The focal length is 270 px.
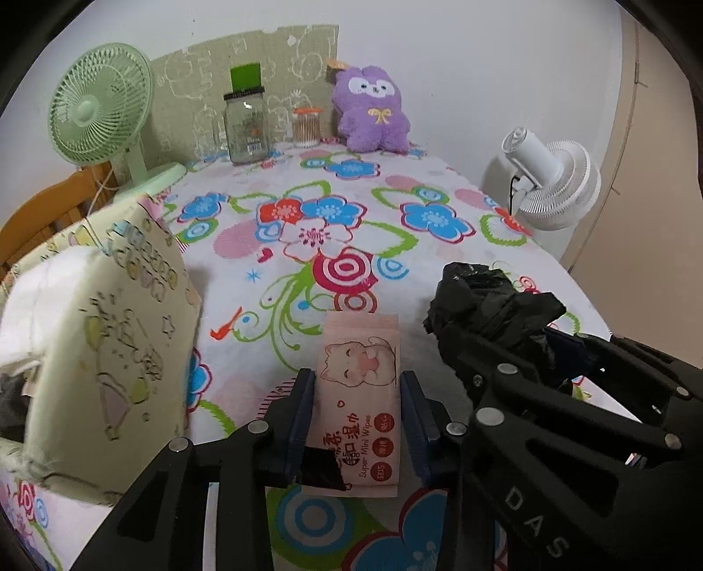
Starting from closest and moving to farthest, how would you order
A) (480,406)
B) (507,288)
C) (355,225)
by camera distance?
1. (480,406)
2. (507,288)
3. (355,225)

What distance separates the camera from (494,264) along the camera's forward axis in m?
0.23

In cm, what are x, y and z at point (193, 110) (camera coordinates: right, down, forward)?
(-34.3, -42.0, 38.5)

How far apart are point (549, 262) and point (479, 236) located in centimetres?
8.7

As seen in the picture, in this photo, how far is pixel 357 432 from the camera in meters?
0.10

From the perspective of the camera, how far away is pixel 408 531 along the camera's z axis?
9.4 centimetres

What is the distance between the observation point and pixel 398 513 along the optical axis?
0.331ft

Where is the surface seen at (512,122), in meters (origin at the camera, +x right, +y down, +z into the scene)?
(0.460, -0.534, 0.546)

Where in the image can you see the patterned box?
(110,333)

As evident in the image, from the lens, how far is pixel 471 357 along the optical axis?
100mm

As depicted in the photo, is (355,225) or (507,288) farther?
(355,225)

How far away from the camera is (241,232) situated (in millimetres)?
252

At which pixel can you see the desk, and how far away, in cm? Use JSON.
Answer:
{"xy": [439, 185], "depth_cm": 34.1}

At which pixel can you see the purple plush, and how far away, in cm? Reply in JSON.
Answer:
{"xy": [374, 110], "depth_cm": 39.1}

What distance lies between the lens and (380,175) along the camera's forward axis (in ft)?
1.15

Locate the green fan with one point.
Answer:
(99, 110)

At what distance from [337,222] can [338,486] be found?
23.1 cm

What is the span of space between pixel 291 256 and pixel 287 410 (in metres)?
0.16

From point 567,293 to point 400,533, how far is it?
249 mm

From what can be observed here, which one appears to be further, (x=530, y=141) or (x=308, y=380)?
(x=530, y=141)

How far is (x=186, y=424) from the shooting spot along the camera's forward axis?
0.12m
